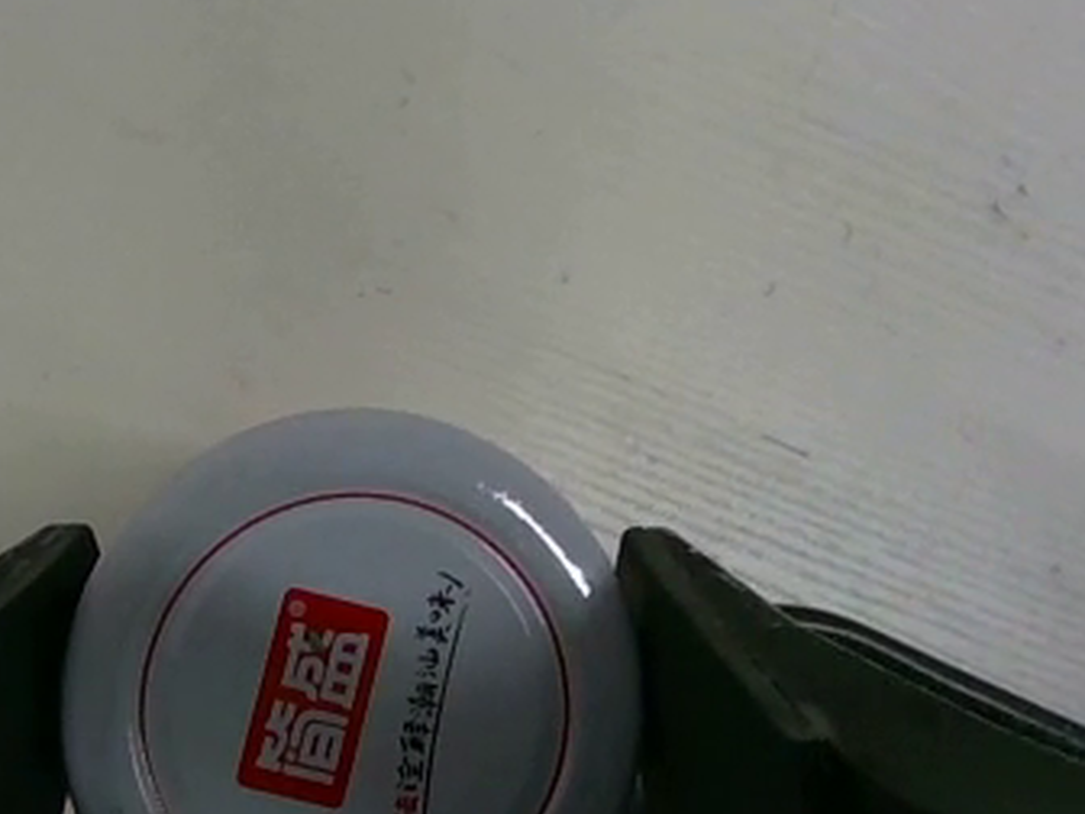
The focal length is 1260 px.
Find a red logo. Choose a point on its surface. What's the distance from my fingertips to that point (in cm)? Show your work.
Where the fingertips would meet: at (356, 558), depth ~ 14.9 cm
Red logo: at (314, 676), depth ~ 12.5 cm
Ahead = object depth - fingertip depth = 12.5 - 14.9 = -2.4 cm
Right of the fingertips ~ -0.3 cm
Down from the fingertips ~ 0.9 cm
Distance = sqrt(ahead**2 + right**2 + down**2) = sqrt((-2.4)**2 + (-0.3)**2 + 0.9**2) = 2.6 cm
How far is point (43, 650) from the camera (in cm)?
12.7
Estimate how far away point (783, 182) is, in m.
0.242
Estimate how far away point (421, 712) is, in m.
0.125
